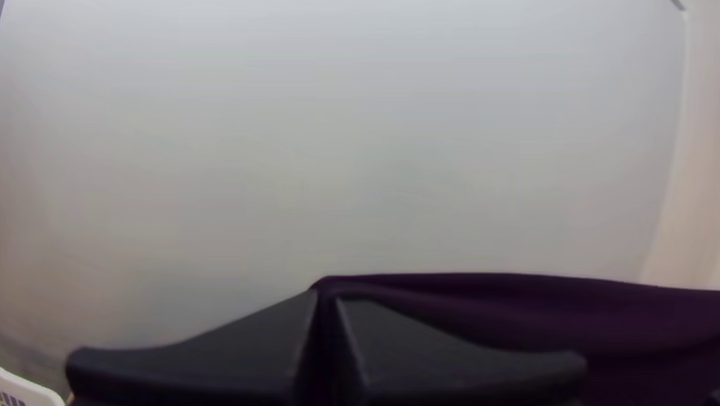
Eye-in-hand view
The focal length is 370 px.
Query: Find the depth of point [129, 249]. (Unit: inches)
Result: I'd estimate 24.0 in.
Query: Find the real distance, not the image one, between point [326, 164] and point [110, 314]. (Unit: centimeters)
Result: About 55.7 cm.
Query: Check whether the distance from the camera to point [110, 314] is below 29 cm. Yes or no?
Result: no
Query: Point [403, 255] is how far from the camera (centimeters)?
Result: 73.9 cm.
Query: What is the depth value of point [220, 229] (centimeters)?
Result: Point [220, 229] sits about 64.4 cm away.
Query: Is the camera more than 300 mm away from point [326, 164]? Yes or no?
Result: yes
